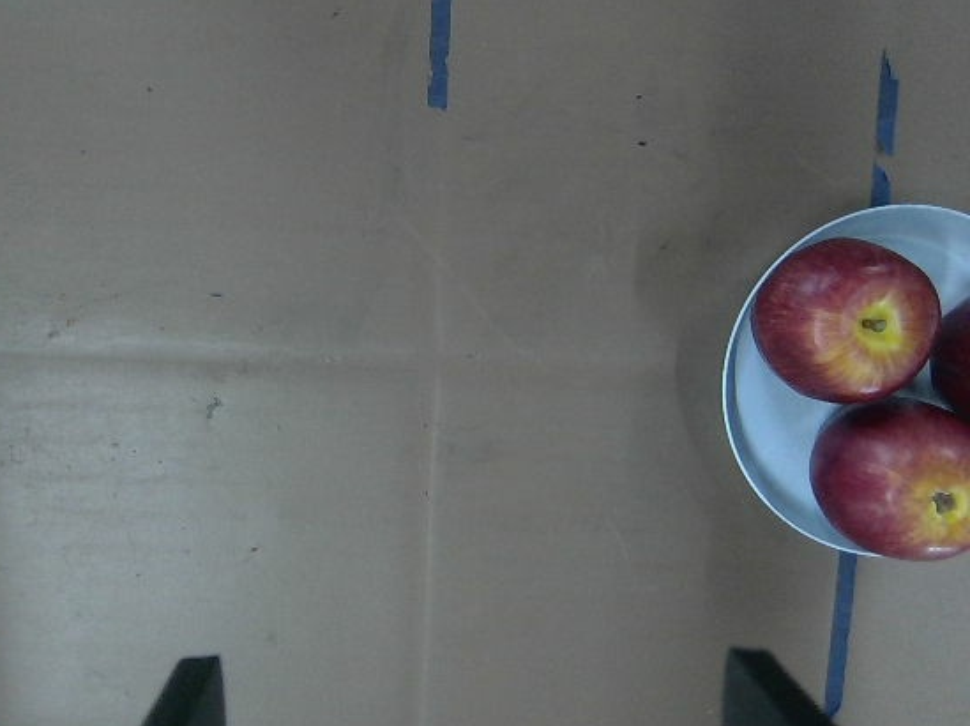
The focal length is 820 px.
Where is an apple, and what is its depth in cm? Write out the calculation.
Pixel: (847, 315)
Opposite edges: (818, 399), (870, 243)
Apparent size = sqrt((870 - 818)^2 + (399 - 243)^2) = 164 px
Actual size ≈ 7.5 cm
Distance = focal length * actual size / apparent size = 820 * 7.5 / 164 = 37.5 cm
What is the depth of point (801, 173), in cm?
42.8
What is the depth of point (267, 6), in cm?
42.2
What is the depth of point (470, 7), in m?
0.421
